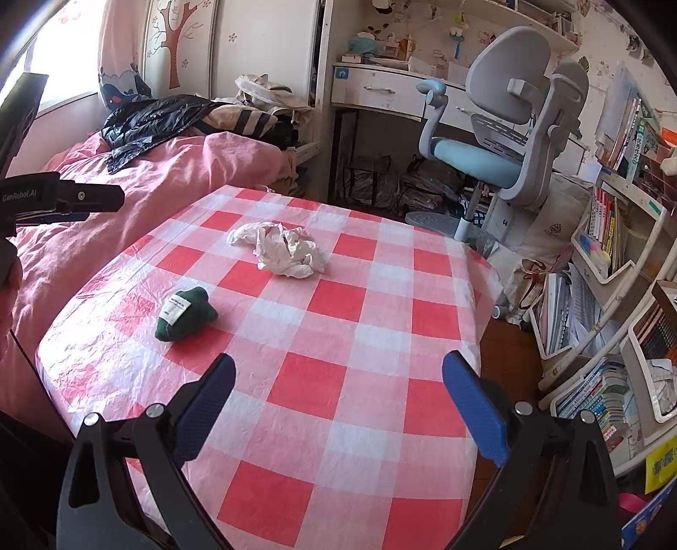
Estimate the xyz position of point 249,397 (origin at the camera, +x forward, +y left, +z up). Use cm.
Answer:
(19.1, 7.3, -9.3)

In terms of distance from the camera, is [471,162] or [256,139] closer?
[471,162]

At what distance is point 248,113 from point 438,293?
747 millimetres

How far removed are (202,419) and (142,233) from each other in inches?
16.12

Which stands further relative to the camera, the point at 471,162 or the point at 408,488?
the point at 471,162

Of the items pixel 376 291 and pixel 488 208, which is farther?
pixel 488 208

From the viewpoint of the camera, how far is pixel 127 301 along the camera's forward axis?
9.47 inches

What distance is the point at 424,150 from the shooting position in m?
0.682

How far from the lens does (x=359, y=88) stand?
0.877 m

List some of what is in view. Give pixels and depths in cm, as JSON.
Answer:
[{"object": "paper", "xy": [283, 250], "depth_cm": 30.6}]

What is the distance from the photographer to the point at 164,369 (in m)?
0.194

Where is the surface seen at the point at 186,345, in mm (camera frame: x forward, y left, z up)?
(217, 147, -60)

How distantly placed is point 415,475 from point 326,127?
4.026 ft

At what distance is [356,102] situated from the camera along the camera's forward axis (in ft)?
3.027

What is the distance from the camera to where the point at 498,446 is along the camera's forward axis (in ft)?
0.182

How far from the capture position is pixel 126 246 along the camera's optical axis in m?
0.314

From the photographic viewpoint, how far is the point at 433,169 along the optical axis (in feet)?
4.462

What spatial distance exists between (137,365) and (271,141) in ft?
2.617
